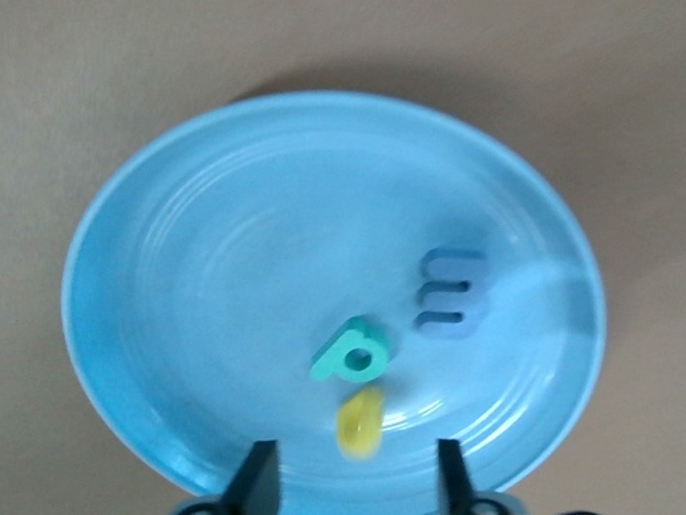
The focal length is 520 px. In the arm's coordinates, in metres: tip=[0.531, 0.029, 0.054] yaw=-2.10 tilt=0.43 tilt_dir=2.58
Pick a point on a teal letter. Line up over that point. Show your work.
Teal letter: pixel (352, 352)
Spot straight below the gripper: (365, 363)
Offset right in the picture ≈ -0.006 m
Offset up in the picture ≈ 0.002 m
Picture right, in the arm's axes = (cos(yaw), sin(yaw)) = (cos(-2.10), sin(-2.10)) = (-0.505, -0.863)
Picture up, in the arm's axes = (-sin(yaw), cos(yaw)) = (0.863, -0.505)
Move = offset right · picture right + offset up · picture up = -0.006 · (-0.505, -0.863) + 0.002 · (0.863, -0.505) = (0.005, 0.004) m
Target = tip + move = (0.531, 0.029) + (0.005, 0.004) = (0.536, 0.033) m
Distance to move = √(0.005² + 0.004²) = 0.006 m
Lined up before moving (within 0.02 m)? 0.006 < 0.02, so yes
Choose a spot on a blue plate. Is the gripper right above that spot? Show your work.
Blue plate: pixel (201, 238)
Spot straight below the gripper: (365, 363)
Offset right in the picture ≈ -0.058 m
Offset up in the picture ≈ 0.054 m
Picture right, in the arm's axes = (cos(yaw), sin(yaw)) = (cos(-2.10), sin(-2.10)) = (-0.505, -0.863)
Picture up, in the arm's axes = (-sin(yaw), cos(yaw)) = (0.863, -0.505)
Move = offset right · picture right + offset up · picture up = -0.058 · (-0.505, -0.863) + 0.054 · (0.863, -0.505) = (0.076, 0.023) m
Target = tip + move = (0.531, 0.029) + (0.076, 0.023) = (0.607, 0.052) m
Distance to move = √(0.076² + 0.023²) = 0.079 m
Lined up (within 0.02 m)? 0.079 ≥ 0.02, so no
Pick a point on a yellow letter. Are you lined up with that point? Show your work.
Yellow letter: pixel (360, 422)
Spot straight below the gripper: (365, 363)
Offset right in the picture ≈ -0.004 m
Offset up in the picture ≈ -0.029 m
Picture right, in the arm's axes = (cos(yaw), sin(yaw)) = (cos(-2.10), sin(-2.10)) = (-0.505, -0.863)
Picture up, in the arm's axes = (-sin(yaw), cos(yaw)) = (0.863, -0.505)
Move = offset right · picture right + offset up · picture up = -0.004 · (-0.505, -0.863) + (-0.029) · (0.863, -0.505) = (-0.023, 0.018) m
Target = tip + move = (0.531, 0.029) + (-0.023, 0.018) = (0.508, 0.047) m
Distance to move = √((-0.023)² + 0.018²) = 0.029 m
Lined up (within 0.02 m)? 0.029 ≥ 0.02, so no
